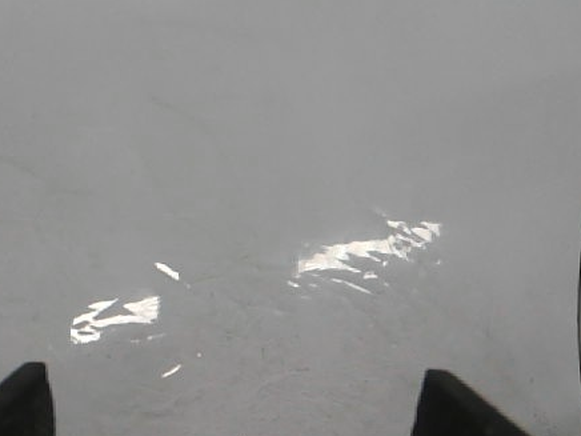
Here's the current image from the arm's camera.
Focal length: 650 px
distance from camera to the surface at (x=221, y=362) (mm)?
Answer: That's 196 mm.
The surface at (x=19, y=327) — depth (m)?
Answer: Its depth is about 0.168 m.
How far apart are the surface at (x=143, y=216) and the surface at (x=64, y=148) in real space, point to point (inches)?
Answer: Straight line: 1.1 in.
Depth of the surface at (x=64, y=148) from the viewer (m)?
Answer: That's 0.179 m.
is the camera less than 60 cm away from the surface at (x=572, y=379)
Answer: Yes.
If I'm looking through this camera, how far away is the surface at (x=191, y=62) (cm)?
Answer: The depth is 20.1 cm.
